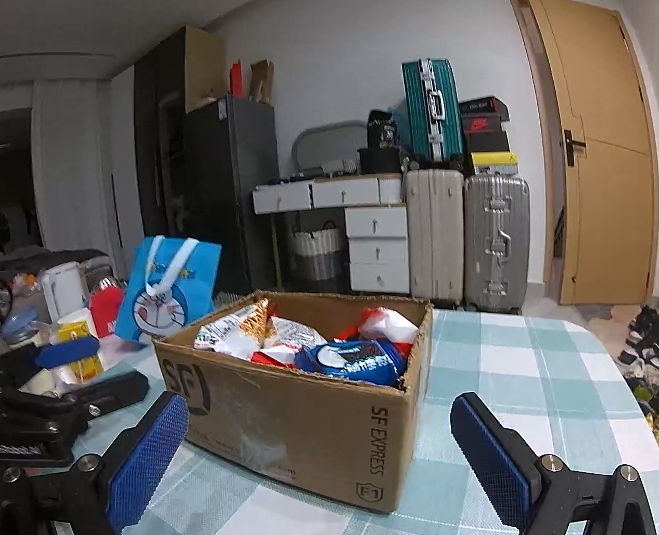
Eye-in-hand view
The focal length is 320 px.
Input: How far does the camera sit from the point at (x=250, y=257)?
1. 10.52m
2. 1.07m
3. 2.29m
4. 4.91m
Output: 3
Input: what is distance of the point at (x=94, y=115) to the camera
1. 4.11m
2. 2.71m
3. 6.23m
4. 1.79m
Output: 2
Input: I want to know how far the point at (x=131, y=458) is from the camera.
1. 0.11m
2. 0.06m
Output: 2
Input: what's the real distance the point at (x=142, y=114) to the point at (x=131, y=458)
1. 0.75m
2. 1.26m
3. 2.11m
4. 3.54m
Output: 4
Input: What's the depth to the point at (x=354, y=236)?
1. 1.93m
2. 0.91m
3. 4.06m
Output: 1
